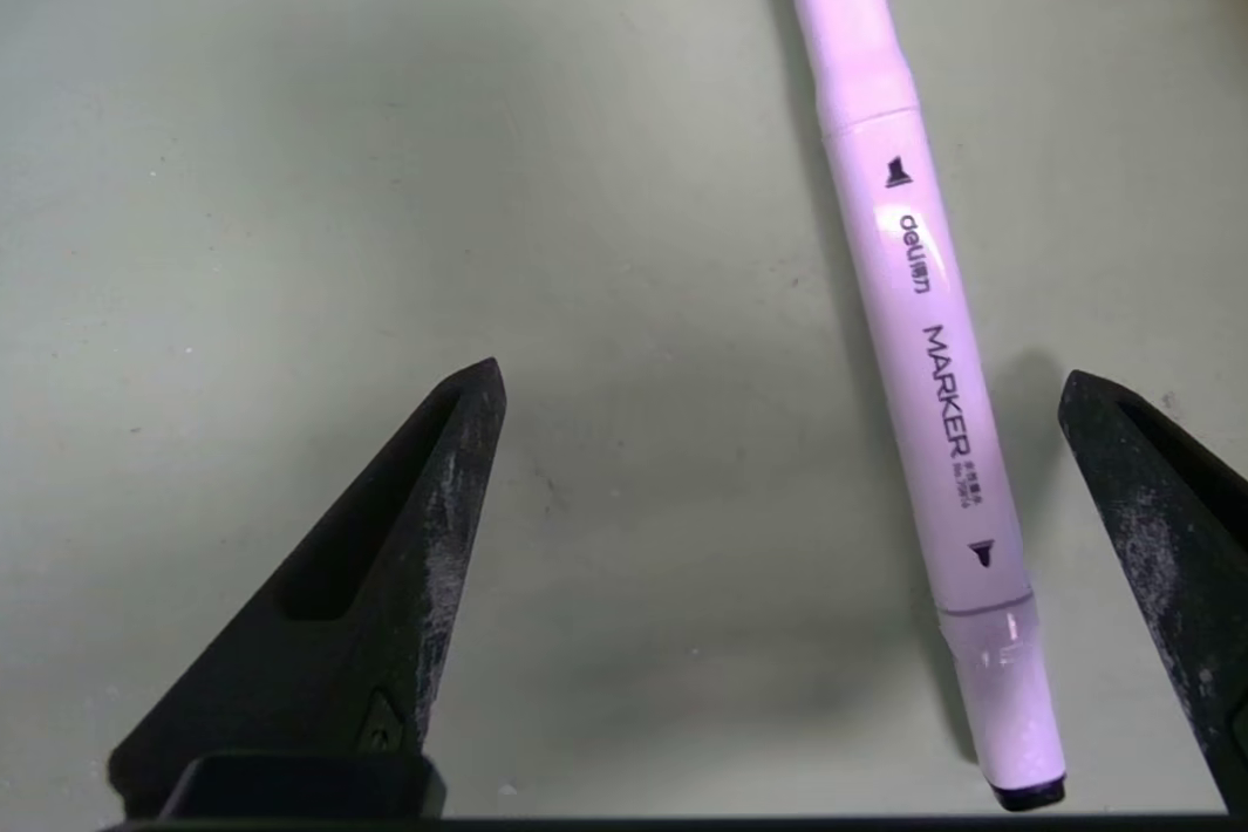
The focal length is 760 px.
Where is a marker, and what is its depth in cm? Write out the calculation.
Location: (866, 89)
Opposite edges: (889, 404), (984, 382)
Size in pixels = sqrt((984 - 889)**2 + (404 - 382)**2) = 98 px
Physical size ~ 1.5 cm
Depth = focal length * physical size / size in pixels = 760 * 1.5 / 98 = 11.6 cm
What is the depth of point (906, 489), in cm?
13.6
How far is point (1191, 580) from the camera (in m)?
0.088
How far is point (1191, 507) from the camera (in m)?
0.089
